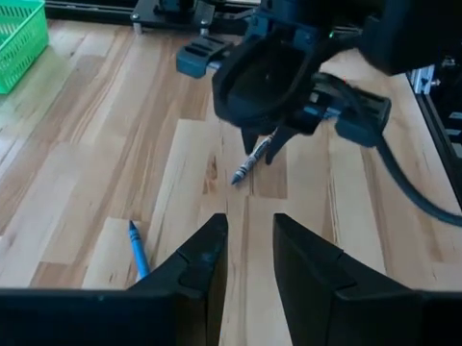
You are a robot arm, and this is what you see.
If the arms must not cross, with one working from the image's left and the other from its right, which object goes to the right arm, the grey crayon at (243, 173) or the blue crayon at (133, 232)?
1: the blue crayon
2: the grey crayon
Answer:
2
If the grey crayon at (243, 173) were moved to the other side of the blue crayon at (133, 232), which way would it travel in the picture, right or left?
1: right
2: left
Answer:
2
